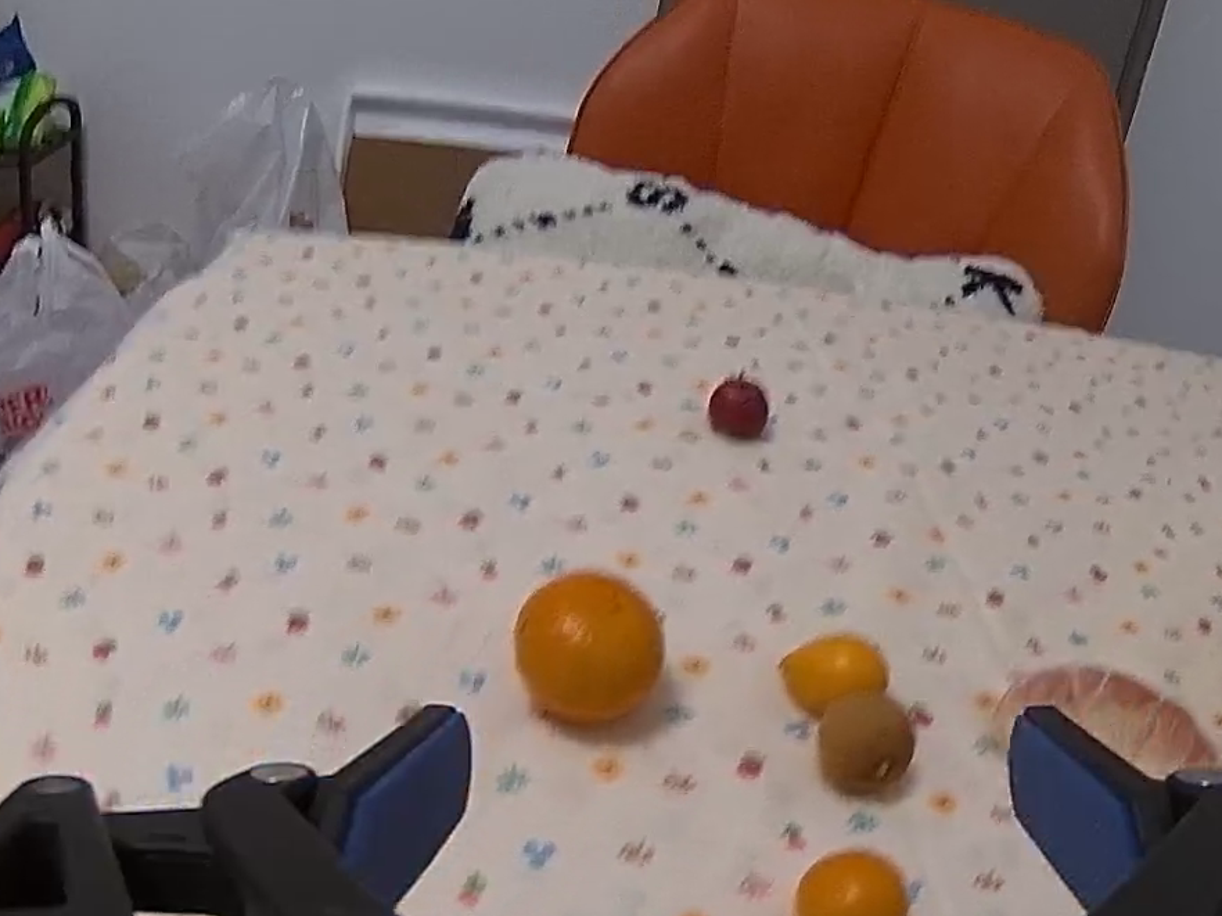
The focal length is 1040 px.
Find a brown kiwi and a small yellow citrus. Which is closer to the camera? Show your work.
Brown kiwi: pixel (865, 740), depth ≈ 24.7 cm
Small yellow citrus: pixel (834, 671), depth ≈ 27.2 cm
Depths: 24.7 < 27.2
Closer to the camera: brown kiwi
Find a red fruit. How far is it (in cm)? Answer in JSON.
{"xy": [737, 405], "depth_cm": 39.5}
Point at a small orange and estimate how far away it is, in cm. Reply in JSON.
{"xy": [851, 906], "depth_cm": 20.9}
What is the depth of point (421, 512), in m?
0.320
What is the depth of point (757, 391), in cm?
40.0
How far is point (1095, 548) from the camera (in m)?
0.386
